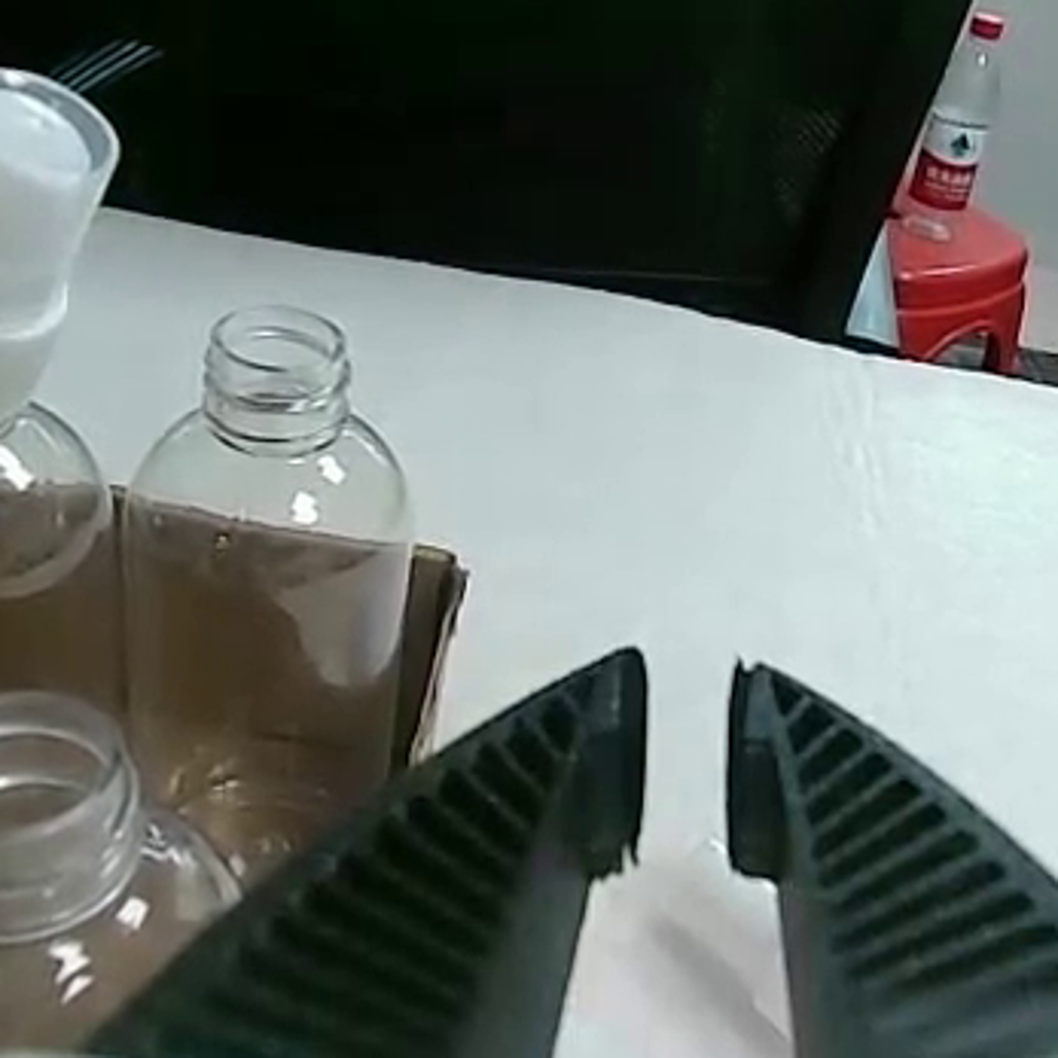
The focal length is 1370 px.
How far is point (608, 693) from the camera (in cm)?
13.0
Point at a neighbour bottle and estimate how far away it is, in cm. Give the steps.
Position in the image: (278, 559)
Edge pixels: (125, 598), (408, 590)
Apparent span = √((408 - 125)² + (598 - 590)²) = 283 px
Real span ≈ 4.4 cm
Depth = focal length × real span / apparent span = 1370 × 4.4 / 283 = 21.3 cm
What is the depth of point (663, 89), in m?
0.628
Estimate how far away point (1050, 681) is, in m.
0.360
